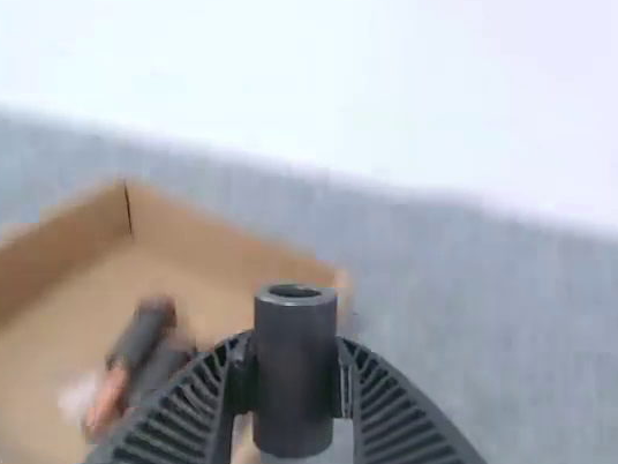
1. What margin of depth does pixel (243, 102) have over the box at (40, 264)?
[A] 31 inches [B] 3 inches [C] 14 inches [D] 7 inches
D
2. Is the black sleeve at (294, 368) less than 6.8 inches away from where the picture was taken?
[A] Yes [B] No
A
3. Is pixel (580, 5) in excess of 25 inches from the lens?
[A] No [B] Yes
A
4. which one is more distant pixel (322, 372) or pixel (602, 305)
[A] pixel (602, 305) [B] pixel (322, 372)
A
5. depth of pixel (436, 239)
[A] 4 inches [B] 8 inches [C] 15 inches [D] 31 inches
C
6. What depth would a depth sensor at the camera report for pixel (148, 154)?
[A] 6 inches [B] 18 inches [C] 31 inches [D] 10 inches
B
